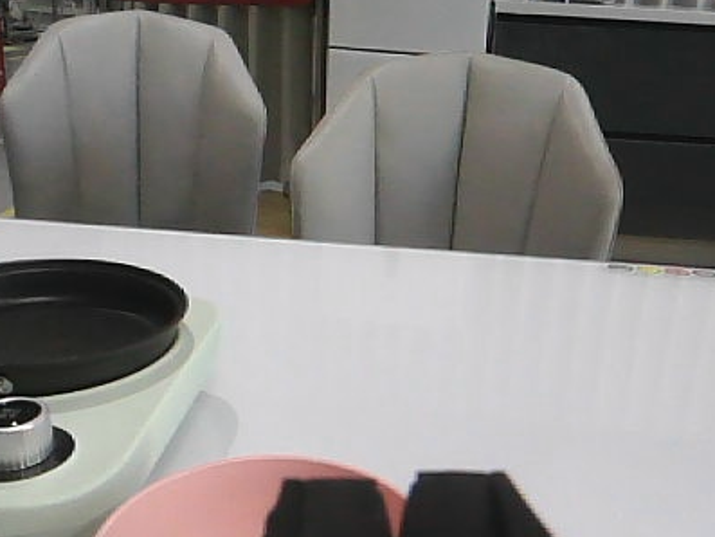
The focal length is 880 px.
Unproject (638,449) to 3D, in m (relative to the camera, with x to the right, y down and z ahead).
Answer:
(0.174, 0.112, 0.544)

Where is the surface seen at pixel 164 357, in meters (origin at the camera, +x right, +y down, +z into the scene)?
(-0.106, 0.049, 0.491)

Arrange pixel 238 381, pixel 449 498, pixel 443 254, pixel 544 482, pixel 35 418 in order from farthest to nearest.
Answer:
pixel 443 254
pixel 238 381
pixel 544 482
pixel 35 418
pixel 449 498

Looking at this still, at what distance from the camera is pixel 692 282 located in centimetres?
85.8

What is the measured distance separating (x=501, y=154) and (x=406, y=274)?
54.6cm

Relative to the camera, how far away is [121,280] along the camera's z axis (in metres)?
0.573

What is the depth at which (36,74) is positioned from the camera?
66.44 inches

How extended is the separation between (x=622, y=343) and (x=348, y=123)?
2.325ft

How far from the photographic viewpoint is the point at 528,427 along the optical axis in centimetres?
56.2

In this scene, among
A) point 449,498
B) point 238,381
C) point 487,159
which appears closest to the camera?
point 449,498

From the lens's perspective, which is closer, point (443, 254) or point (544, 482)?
point (544, 482)

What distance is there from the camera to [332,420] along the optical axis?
558mm

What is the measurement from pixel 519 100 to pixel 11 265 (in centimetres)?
91.4

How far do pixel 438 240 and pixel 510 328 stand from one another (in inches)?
25.77

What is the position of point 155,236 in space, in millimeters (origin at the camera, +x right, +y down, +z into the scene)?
(-205, -32, 910)

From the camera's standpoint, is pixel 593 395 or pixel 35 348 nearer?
pixel 35 348

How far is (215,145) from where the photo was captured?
1749mm

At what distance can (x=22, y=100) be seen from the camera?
5.460 ft

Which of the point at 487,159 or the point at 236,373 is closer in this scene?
the point at 236,373

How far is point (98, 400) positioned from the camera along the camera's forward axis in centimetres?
44.2

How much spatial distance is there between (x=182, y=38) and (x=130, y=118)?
18.8 centimetres

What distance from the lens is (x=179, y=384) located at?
472mm

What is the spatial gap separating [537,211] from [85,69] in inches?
37.65
